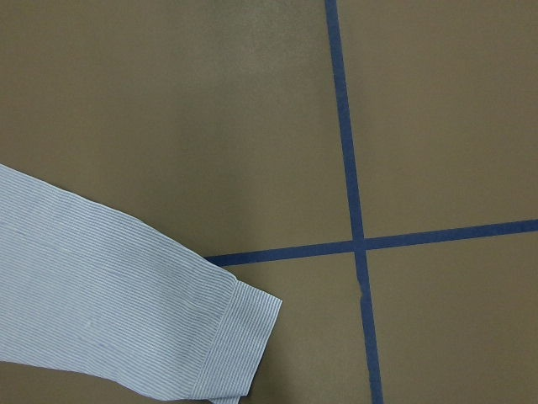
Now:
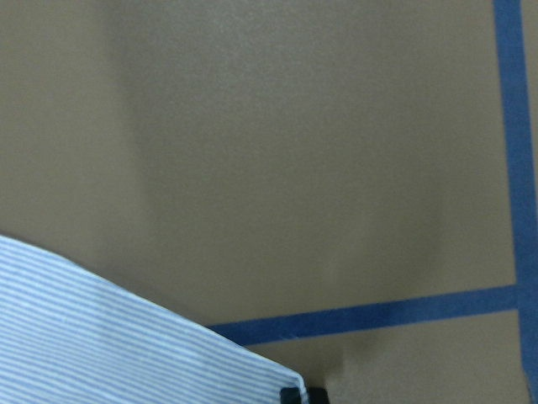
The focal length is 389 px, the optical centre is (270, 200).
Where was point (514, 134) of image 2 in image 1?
[348, 173]
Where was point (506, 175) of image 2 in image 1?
[345, 191]
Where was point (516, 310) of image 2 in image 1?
[353, 252]
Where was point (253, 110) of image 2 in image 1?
[236, 162]
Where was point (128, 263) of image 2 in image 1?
[180, 228]
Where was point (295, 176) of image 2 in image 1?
[253, 190]
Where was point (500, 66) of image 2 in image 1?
[341, 144]
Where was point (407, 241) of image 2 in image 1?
[302, 220]
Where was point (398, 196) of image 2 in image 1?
[298, 200]
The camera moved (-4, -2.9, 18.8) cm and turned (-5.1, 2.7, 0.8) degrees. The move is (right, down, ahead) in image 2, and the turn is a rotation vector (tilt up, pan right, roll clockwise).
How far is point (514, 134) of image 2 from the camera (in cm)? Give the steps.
Match in image 1: (348, 173)
Lens distortion: small
Without the rotation = (348, 173) rotated by (5.1, -2.7, -0.8) degrees = (329, 137)
Parallax in x = 329 − 514 = -185 px
Pixels from centre = 329 − 270 = 59 px
Depth = (focal length × move right − pixels from centre × move ahead) / parallax = (389 × (-4) − 59 × 18.8) / (-185) = (-1556 − 1109.2) / (-185) = -2665.2 / (-185) = 14.4 cm
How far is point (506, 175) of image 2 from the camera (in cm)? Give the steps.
Match in image 1: (345, 191)
Lens distortion: small
Without the rotation = (345, 191) rotated by (5.1, -2.7, -0.8) degrees = (326, 155)
Parallax in x = 326 − 506 = -180 px
Pixels from centre = 326 − 270 = 56 px
Depth = (focal length × move right − pixels from centre × move ahead) / parallax = (389 × (-4) − 56 × 18.8) / (-180) = (-1556 − 1052.8) / (-180) = -2608.8 / (-180) = 14.5 cm
